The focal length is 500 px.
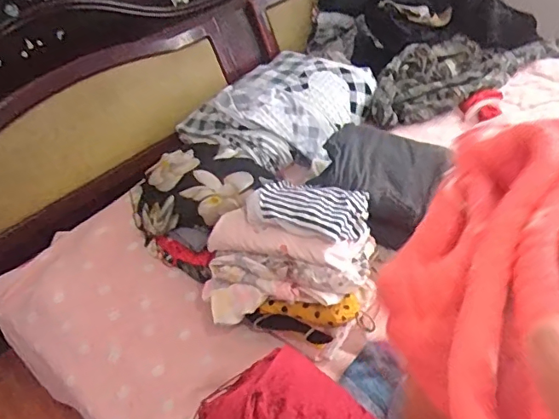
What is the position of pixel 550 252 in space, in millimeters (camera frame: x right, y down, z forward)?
(125, 20, 225)

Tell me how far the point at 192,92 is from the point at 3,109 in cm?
50.5

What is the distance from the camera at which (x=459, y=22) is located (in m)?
1.636

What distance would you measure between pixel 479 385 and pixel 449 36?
5.476 feet

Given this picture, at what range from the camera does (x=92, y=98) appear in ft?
4.302

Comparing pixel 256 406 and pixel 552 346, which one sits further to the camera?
pixel 256 406

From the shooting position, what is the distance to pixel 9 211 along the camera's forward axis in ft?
4.226

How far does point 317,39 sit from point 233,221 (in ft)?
2.836

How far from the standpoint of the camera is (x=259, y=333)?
3.276 feet

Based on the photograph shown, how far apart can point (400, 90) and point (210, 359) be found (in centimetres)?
90.7

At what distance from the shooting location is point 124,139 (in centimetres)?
136.8

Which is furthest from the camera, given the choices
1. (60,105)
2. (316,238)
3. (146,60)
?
(146,60)

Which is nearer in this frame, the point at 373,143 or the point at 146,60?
the point at 373,143

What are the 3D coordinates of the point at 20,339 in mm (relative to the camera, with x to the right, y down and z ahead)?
(-536, 270, 1087)

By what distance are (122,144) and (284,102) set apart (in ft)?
1.450

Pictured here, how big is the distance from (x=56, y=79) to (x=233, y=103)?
1.384ft

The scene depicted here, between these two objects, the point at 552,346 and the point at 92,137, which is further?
the point at 92,137

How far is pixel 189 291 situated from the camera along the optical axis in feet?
3.619

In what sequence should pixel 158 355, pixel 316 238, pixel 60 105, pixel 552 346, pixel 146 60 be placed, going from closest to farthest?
1. pixel 552 346
2. pixel 316 238
3. pixel 158 355
4. pixel 60 105
5. pixel 146 60

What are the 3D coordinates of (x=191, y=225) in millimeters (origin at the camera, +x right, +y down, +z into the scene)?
(-188, 34, 1093)

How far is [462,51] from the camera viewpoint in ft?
5.404

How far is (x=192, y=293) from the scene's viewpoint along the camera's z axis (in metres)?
1.099

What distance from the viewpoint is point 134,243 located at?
3.920 feet
